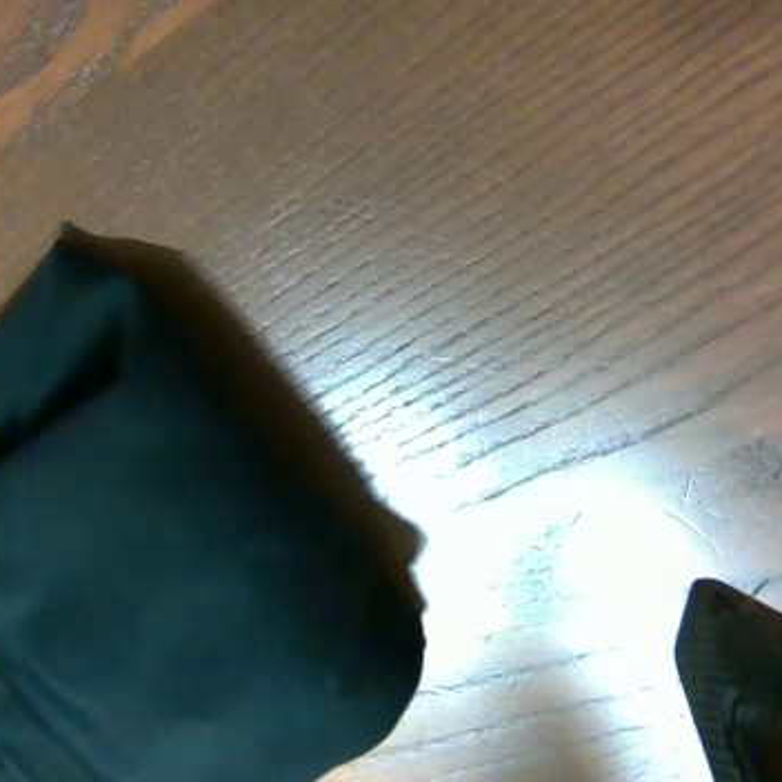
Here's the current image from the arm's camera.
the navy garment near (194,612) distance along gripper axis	10.6cm.
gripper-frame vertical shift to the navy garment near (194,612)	Down 9.2cm.
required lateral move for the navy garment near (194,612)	Left.
